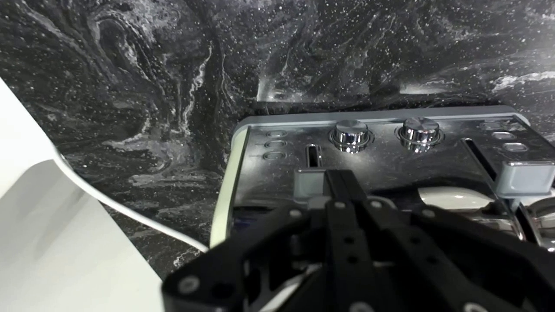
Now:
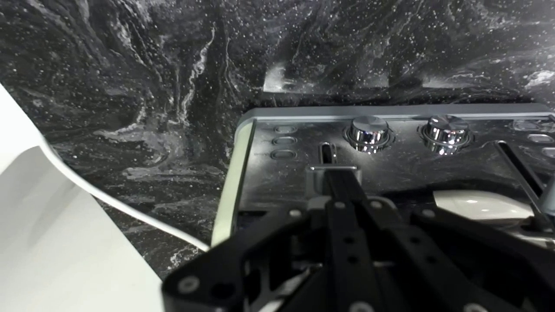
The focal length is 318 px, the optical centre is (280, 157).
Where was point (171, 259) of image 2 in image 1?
[174, 262]
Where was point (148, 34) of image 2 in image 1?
[153, 53]
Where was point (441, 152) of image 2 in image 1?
[417, 150]
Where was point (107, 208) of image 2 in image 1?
[114, 214]
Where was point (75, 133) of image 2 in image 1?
[85, 144]
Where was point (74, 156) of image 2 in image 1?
[84, 165]
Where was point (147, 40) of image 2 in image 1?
[151, 59]
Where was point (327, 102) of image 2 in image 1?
[315, 109]
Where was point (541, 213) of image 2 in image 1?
[500, 199]
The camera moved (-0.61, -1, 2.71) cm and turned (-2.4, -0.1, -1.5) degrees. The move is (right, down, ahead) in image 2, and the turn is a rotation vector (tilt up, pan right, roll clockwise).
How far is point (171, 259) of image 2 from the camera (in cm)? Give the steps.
Match in image 1: (174, 262)
Lens distortion: small
Without the rotation = (174, 262) rotated by (2.4, 0.1, 1.5) degrees = (173, 245)
Parallax in y = 245 - 259 = -14 px
Pixels from centre = 245 - 157 = 88 px
Depth = (focal length · move down - pixels from centre · move ahead) / parallax = (318 · (-1) - 88 · 2.71) / (-14) = (-318 - 238.48) / (-14) = -556.48 / (-14) = 39.7 cm
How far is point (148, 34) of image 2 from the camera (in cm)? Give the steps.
Match in image 1: (153, 53)
Lens distortion: small
Without the rotation = (153, 53) rotated by (2.4, 0.1, 1.5) degrees = (155, 35)
Parallax in x = 155 - 148 = 7 px, too small to triangulate
Depth by eye ≈ 25.2 cm
